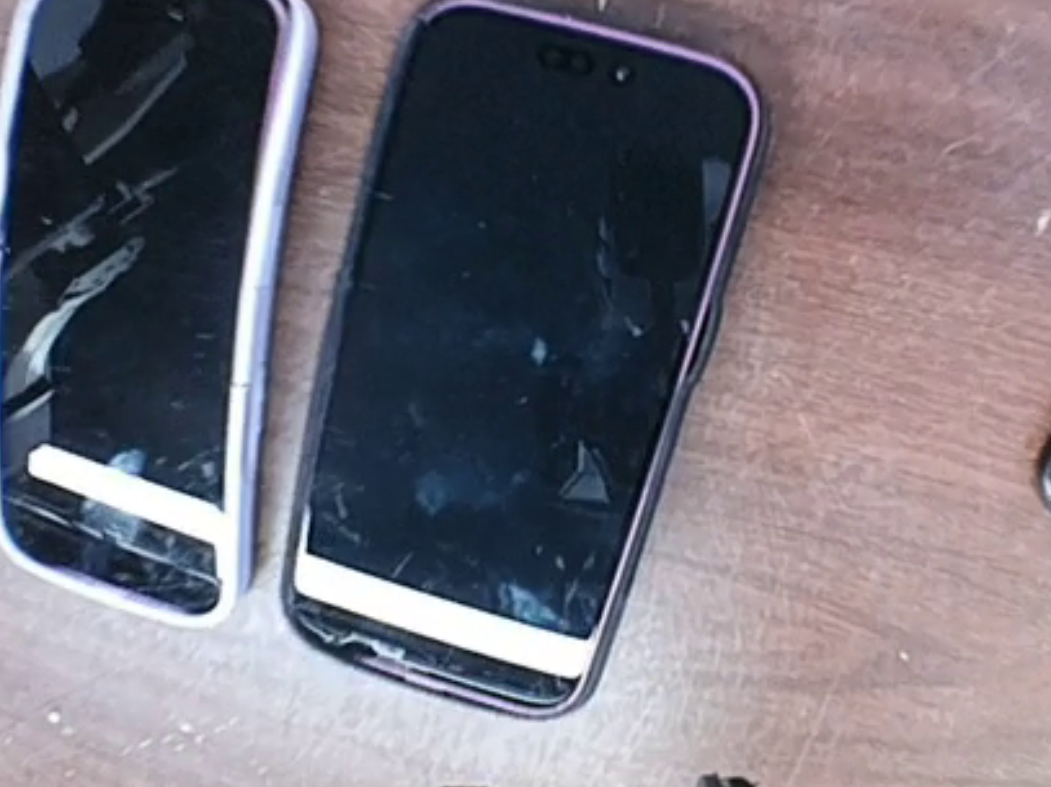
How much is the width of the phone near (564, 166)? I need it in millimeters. Best guess: 73 mm.
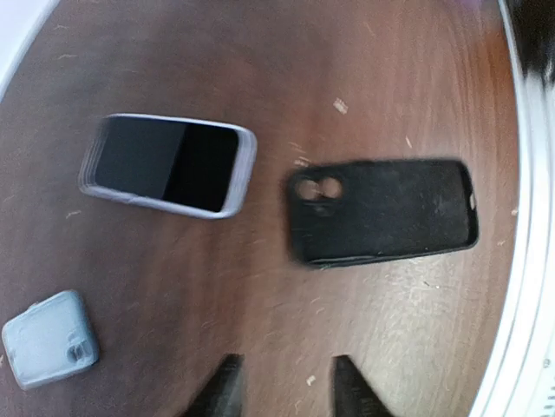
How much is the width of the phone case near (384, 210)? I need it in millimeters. Best guess: 78 mm.
